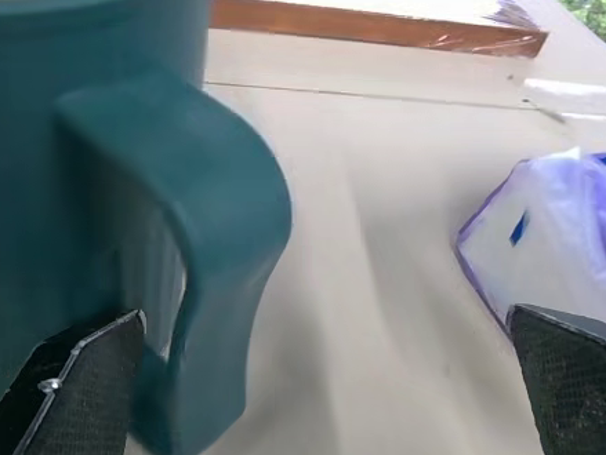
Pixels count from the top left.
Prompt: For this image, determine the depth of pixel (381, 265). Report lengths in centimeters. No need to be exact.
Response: 19

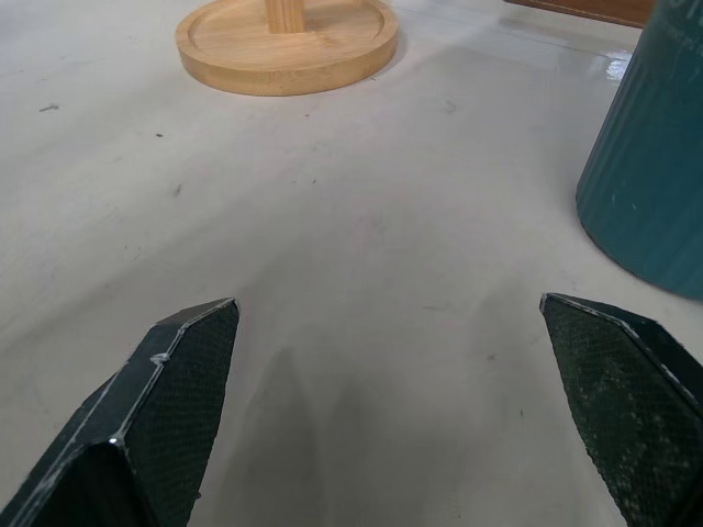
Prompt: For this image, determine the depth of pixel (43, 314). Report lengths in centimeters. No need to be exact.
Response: 13

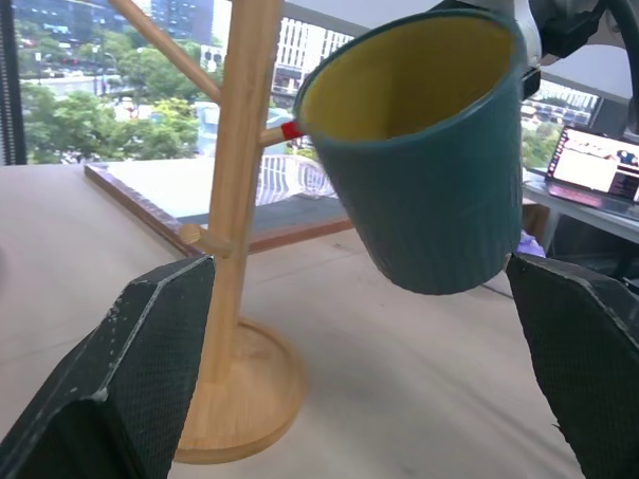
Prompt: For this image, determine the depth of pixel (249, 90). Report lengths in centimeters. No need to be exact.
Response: 20

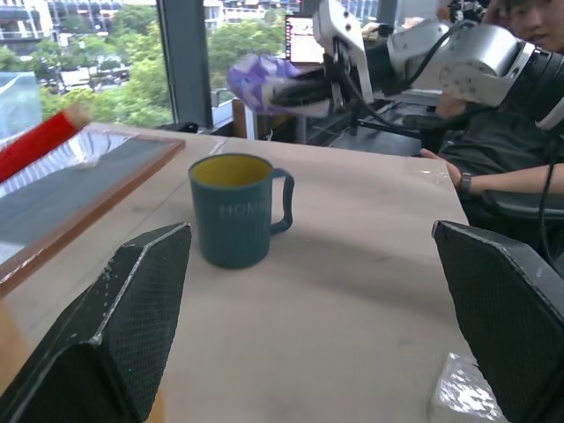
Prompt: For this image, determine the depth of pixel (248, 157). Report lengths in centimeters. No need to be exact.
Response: 36

